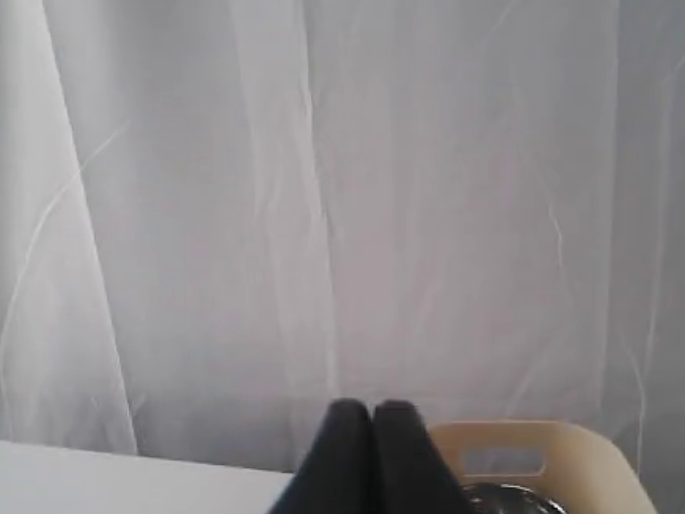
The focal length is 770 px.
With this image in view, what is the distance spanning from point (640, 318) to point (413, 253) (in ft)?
0.731

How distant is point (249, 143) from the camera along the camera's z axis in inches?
29.52

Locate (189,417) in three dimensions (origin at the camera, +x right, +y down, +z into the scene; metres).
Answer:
(-0.175, 0.183, 0.893)

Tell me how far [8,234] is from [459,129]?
50.4 cm

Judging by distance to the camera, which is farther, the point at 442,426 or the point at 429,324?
the point at 429,324

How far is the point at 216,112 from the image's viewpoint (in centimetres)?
74.5

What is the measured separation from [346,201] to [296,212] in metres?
0.053

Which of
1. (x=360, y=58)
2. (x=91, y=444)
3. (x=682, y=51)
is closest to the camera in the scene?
(x=682, y=51)

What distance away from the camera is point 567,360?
76.5 cm

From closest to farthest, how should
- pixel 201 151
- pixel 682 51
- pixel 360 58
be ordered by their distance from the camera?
pixel 682 51, pixel 360 58, pixel 201 151

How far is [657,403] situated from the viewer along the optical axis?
2.504 feet

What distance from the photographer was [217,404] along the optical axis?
878 mm

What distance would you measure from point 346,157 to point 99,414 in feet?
1.451

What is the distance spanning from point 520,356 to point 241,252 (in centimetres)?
30.3

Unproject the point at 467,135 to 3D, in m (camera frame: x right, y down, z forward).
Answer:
(0.114, -0.110, 0.699)

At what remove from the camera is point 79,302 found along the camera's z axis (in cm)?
86.9

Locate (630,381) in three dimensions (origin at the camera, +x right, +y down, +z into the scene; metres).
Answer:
(0.284, 0.122, 0.761)

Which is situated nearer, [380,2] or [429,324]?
[380,2]

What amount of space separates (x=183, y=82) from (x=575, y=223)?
1.288ft

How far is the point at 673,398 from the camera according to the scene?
0.757 meters

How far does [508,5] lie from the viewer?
65.0 cm

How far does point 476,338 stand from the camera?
0.776 meters

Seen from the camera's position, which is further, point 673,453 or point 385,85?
point 673,453
